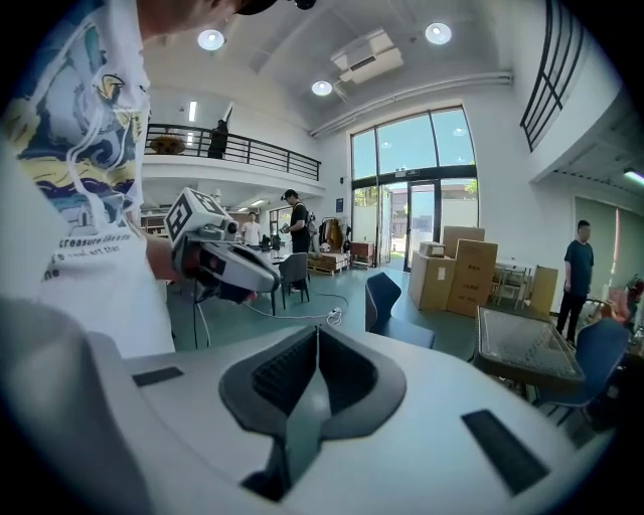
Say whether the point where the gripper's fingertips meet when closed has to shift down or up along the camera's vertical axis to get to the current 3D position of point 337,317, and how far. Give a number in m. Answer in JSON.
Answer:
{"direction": "down", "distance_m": 0.778}

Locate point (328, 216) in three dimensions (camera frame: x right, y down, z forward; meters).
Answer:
(0.291, -1.395, 5.361)

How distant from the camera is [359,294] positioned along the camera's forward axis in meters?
2.688

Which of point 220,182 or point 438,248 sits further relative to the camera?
point 220,182

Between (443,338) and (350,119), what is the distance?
582.9cm

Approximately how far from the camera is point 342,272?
4.090 metres

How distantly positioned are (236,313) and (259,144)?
4460 millimetres

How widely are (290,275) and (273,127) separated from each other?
4.832m

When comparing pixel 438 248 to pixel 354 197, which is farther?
pixel 354 197

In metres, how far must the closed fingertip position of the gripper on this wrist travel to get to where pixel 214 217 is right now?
0.195

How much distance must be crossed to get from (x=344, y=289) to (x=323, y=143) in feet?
17.605

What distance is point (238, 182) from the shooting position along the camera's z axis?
11.529 ft

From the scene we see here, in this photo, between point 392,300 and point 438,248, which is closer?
point 392,300

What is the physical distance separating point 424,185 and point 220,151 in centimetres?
538.2

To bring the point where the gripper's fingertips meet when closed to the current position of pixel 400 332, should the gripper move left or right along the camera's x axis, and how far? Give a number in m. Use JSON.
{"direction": "right", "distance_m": 0.585}

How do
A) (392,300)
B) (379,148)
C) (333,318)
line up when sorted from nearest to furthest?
(392,300) → (333,318) → (379,148)

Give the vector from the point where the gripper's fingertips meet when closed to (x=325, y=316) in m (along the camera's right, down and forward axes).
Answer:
(0.076, 0.778, 1.877)

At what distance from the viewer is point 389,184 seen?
396.7cm

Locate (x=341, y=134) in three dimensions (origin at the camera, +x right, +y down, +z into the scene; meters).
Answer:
(0.738, -4.227, 4.450)

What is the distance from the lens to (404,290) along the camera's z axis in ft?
9.222

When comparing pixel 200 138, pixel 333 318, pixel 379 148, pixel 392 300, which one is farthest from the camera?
pixel 379 148

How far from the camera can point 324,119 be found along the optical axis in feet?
14.635

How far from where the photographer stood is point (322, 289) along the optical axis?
2.926m

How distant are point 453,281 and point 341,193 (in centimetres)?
410.4

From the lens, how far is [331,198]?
16.954ft

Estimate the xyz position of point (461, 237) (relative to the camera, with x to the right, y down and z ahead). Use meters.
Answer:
(2.475, -0.309, 2.098)

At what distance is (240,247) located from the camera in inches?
8.55
